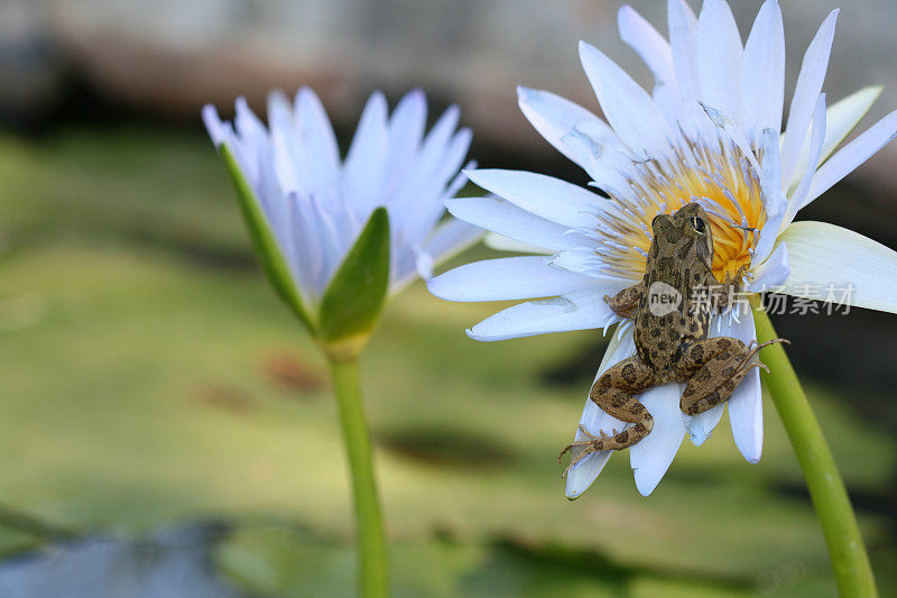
is the spot at (710, 292) closer than 5 inches to the camera
Answer:
no
Estimate the camera's range to the frog at (671, 333). Use inches. Use a full sentence.
Answer:
In this image, the depth of the frog at (671, 333) is roughly 7.3 inches.
Find the depth of the green stem at (361, 479). Use inches. Use a full sentence.
Answer:
The green stem at (361, 479) lies at roughly 8.6 inches from the camera.
How far is the white water lily at (351, 184) from the green stem at (361, 479) (inches)? Use a full sentence.
Answer:
Measured point to point, the white water lily at (351, 184) and the green stem at (361, 479) are 2.5 inches apart.
Could you tell me how far apart the spot at (685, 129) and the frog at (671, 333) really are (inches)? Use a full sentence.
Answer:
Taking depth into account, the spot at (685, 129) and the frog at (671, 333) are 1.3 inches apart.
